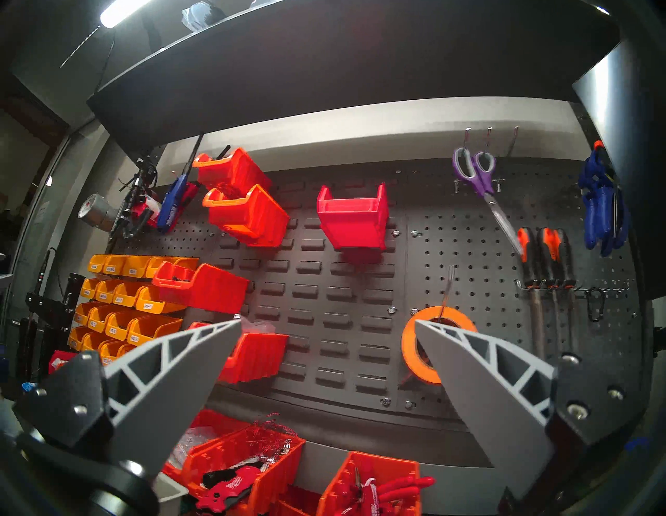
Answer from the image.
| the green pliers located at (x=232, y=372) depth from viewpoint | Green pliers not visible. |
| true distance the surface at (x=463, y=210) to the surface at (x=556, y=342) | 11 inches. |
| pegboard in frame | Yes. |
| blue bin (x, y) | No blue bin in view. |
